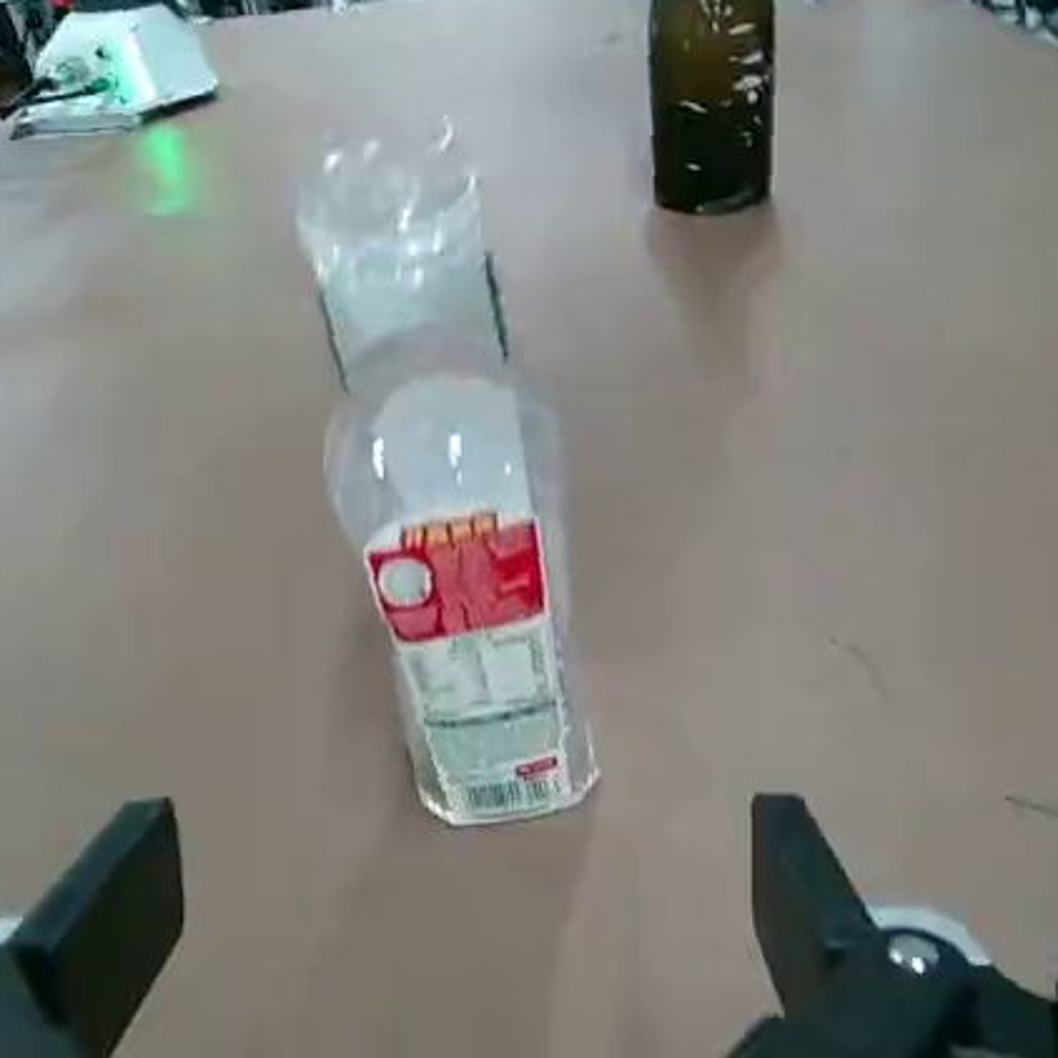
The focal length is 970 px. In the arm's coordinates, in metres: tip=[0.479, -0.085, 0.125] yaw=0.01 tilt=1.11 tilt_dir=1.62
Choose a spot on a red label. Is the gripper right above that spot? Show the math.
Red label: at (460, 575)
Spot straight below the gripper: below the picture
Gap right in the picture ≈ -0.009 m
Gap up in the picture ≈ 0.081 m
Picture right, in the arm's axes = (cos(yaw), sin(yaw)) = (cos(0.01), sin(0.01)) = (1.000, 0.010)
Picture up, in the arm's axes = (-sin(yaw), cos(yaw)) = (-0.010, 1.000)
Move = gap right · picture right + gap up · picture up = -0.009 · (1.000, 0.010) + 0.081 · (-0.010, 1.000) = (-0.010, 0.081) m
New position = tip + move = (0.479, -0.085) + (-0.010, 0.081) = (0.469, -0.004) m
Distance to move = √((-0.010)² + 0.081²) = 0.082 m
Lined up (within 0.02 m)? 0.082 ≥ 0.02, so no
